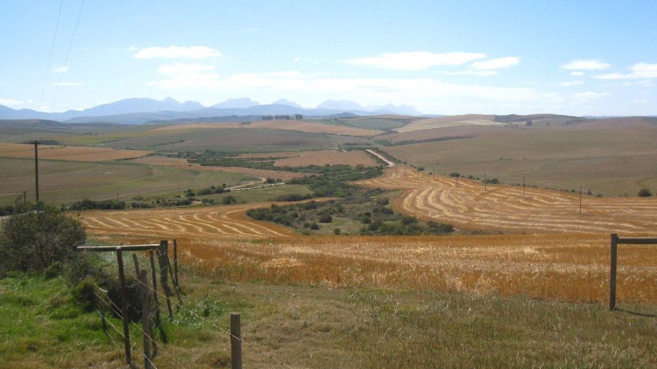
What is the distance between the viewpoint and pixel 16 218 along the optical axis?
49.7 ft

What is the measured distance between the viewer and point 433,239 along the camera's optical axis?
106 ft

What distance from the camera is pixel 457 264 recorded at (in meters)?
17.4

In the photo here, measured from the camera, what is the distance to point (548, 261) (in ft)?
59.8

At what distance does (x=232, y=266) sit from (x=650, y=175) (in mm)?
80845

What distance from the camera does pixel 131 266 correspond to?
41.2ft

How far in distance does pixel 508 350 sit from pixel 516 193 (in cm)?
6485

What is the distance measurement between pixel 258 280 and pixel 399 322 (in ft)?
21.0

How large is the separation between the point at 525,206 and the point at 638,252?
3848cm

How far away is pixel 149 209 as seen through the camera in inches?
2589

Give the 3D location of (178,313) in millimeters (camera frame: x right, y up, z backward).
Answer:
(-2839, -2450, -10164)

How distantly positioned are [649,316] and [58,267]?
13.2 meters

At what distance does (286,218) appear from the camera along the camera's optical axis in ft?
192

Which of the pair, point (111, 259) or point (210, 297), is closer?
point (210, 297)

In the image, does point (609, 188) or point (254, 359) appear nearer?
point (254, 359)

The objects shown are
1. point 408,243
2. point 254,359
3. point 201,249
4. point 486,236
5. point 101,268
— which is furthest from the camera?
point 486,236

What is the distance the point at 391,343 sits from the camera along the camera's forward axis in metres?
8.34

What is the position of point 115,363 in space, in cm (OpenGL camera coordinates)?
(-315, -265, -794)

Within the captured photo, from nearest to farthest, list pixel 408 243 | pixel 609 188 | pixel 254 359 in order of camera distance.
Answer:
pixel 254 359 < pixel 408 243 < pixel 609 188

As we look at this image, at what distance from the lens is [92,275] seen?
11109 mm

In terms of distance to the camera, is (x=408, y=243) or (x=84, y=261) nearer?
(x=84, y=261)

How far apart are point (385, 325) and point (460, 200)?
58.9m

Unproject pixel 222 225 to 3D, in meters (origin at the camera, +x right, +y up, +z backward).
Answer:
(-9.89, -3.85, -49.94)
